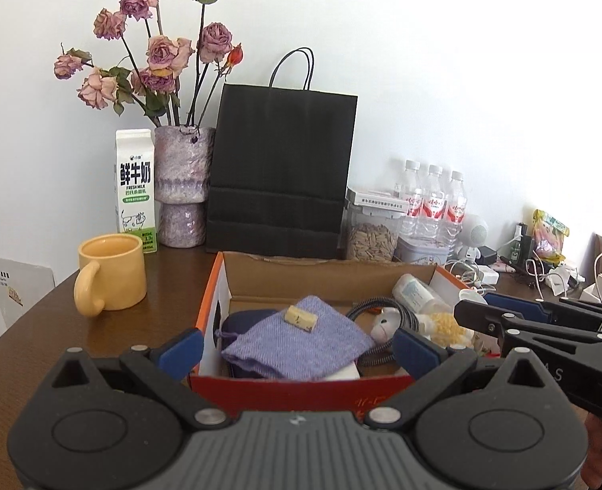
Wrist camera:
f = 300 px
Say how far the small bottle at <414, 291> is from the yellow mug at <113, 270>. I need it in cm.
38.9 cm
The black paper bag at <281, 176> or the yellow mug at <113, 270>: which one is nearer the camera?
the yellow mug
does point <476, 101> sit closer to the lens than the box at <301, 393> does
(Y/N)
N
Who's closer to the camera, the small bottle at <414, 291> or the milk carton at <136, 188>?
the small bottle
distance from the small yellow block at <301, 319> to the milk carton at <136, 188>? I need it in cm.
38.8 cm
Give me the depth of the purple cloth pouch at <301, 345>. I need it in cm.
26.0 cm
